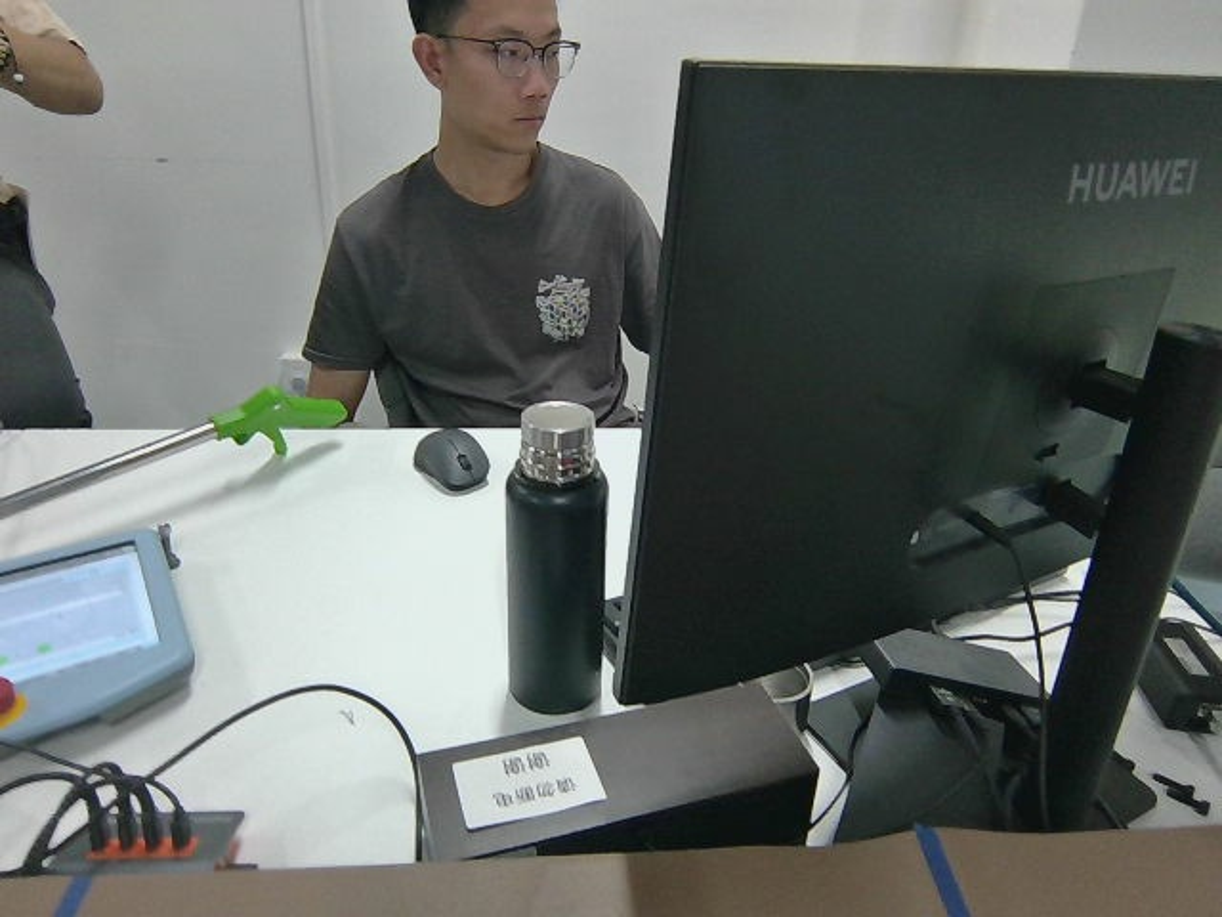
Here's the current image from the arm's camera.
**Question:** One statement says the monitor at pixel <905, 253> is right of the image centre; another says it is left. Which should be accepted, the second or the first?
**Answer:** the first

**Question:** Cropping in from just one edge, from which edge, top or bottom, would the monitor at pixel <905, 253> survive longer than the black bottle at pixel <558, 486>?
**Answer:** bottom

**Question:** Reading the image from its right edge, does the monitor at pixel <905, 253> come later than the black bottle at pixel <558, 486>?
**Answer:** no

